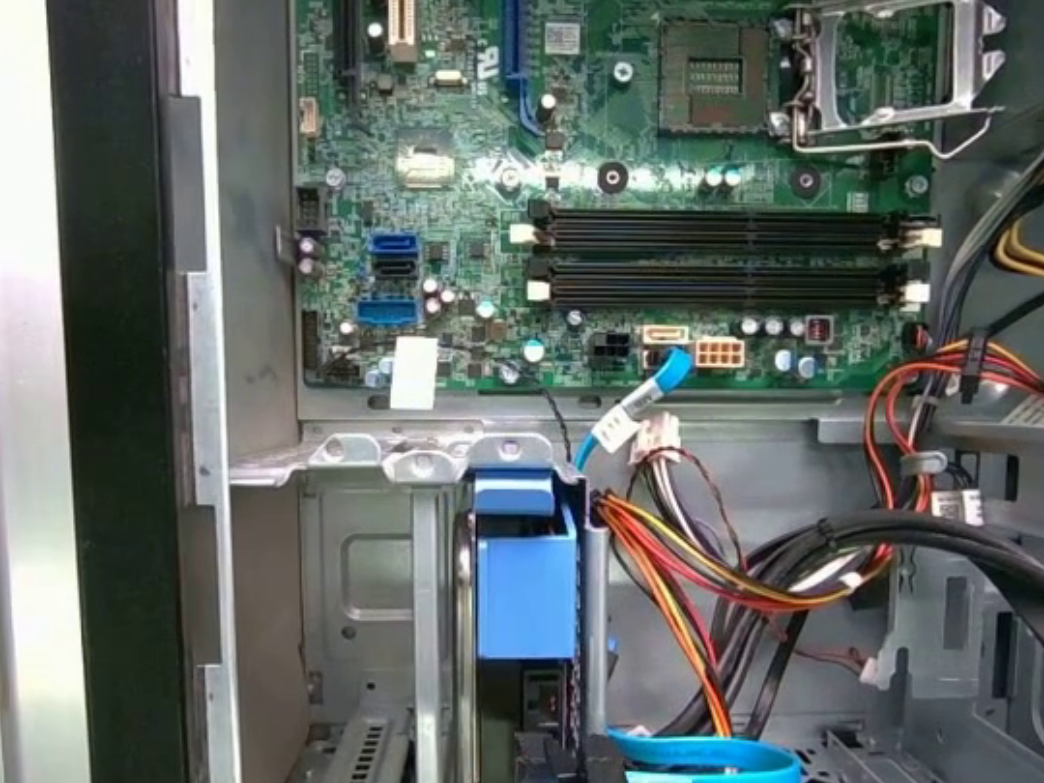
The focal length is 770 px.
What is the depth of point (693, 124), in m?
0.29
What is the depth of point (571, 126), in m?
0.29
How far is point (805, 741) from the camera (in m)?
0.33
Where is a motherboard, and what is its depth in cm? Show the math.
Location: (559, 190)
Edges: (296, 194), (928, 194)
Apparent size = 928 - 296 = 632 px
Real size: about 24.0 cm
Distance = focal length * real size / apparent size = 770 * 24.0 / 632 = 29.2 cm
